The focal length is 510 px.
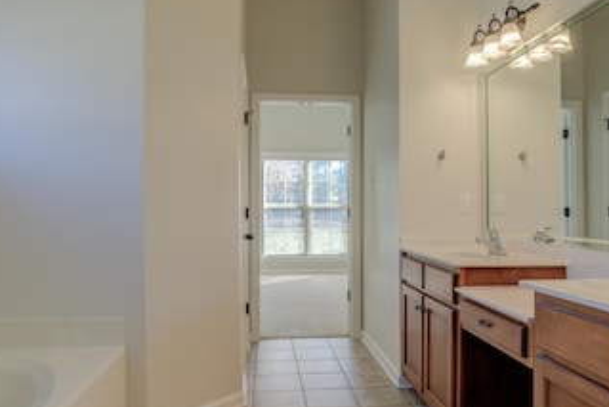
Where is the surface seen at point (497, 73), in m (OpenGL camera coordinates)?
(1.10, 0.73, -2.81)

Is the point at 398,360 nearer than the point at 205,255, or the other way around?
the point at 205,255

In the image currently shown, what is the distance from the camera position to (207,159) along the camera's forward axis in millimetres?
2547

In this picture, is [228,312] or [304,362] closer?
[228,312]

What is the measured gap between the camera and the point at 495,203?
2.85m

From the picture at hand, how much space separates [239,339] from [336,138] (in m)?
5.84

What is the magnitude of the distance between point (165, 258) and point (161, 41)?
102cm

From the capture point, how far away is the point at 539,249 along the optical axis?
2498 mm

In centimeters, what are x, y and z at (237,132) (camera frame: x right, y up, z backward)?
(-34, 37, -267)

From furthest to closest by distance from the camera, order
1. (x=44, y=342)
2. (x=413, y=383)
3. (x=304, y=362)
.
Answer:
1. (x=304, y=362)
2. (x=413, y=383)
3. (x=44, y=342)

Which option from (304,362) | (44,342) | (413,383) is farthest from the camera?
(304,362)

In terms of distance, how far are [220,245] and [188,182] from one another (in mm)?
365

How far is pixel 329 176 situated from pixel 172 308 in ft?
19.8

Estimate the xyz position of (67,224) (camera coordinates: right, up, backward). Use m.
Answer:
(-1.07, -0.10, -2.35)

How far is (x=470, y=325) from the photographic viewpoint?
2.08m

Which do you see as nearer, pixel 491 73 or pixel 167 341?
pixel 167 341

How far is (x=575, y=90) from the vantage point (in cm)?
216

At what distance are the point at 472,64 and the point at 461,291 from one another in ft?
4.58

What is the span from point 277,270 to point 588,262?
618cm

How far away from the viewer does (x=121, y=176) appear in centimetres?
234

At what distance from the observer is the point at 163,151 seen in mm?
2395

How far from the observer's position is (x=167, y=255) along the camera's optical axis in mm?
2418

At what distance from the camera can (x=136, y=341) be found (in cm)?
235
